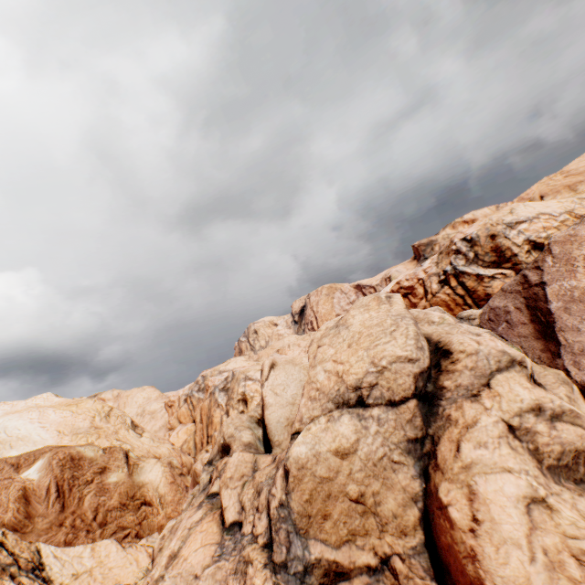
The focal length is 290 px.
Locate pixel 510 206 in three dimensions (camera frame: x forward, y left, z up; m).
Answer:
(54.47, -40.60, 16.09)

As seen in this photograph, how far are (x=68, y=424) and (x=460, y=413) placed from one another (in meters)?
43.8

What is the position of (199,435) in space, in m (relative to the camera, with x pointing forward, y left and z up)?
(54.91, 17.42, -26.85)

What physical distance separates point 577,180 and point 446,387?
77246 millimetres

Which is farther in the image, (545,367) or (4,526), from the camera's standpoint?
(4,526)

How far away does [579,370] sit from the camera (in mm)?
4949

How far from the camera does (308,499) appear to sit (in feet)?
15.5

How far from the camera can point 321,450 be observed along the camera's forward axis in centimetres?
472

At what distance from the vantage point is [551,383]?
4.95 m

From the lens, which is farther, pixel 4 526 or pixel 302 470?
pixel 4 526

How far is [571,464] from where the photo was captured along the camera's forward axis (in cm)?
317

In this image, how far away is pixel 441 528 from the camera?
3.58 meters

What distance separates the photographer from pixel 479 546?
3070 mm

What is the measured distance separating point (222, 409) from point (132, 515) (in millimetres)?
23865

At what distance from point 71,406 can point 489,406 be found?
152 feet

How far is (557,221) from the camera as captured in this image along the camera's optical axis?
47.6 m

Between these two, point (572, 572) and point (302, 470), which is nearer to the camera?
point (572, 572)

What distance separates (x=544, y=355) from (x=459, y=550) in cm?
406

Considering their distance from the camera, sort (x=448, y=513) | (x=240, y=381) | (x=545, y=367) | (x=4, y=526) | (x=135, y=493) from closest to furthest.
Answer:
(x=448, y=513) < (x=545, y=367) < (x=4, y=526) < (x=135, y=493) < (x=240, y=381)

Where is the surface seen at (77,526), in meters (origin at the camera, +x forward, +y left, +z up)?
(23.12, 17.02, -18.54)

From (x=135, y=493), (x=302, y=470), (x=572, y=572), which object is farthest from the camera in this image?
(x=135, y=493)

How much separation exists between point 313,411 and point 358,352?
132cm

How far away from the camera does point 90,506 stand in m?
24.4
